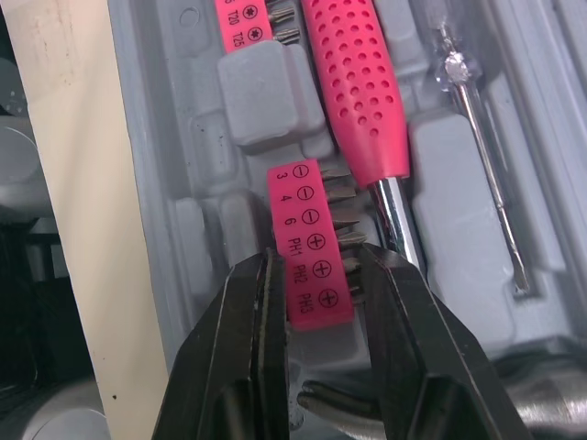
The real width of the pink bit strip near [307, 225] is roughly 0.016 m.
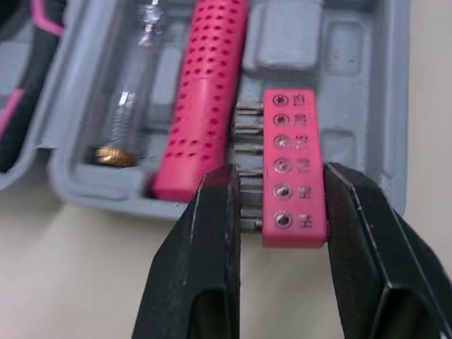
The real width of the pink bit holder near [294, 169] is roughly 0.016 m.
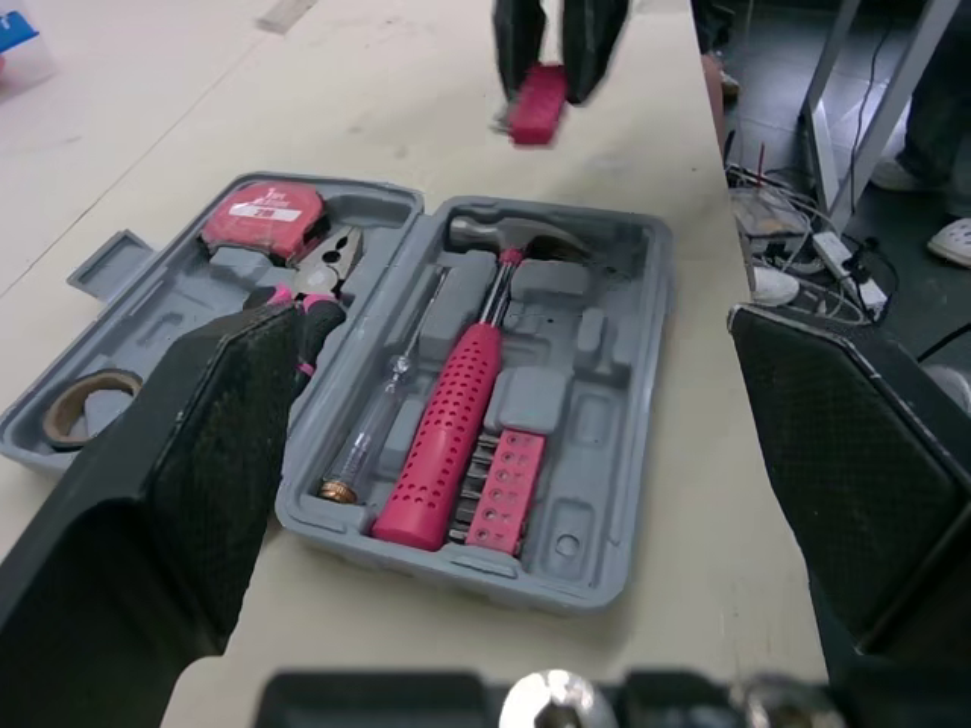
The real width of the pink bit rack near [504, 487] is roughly 0.016 m.
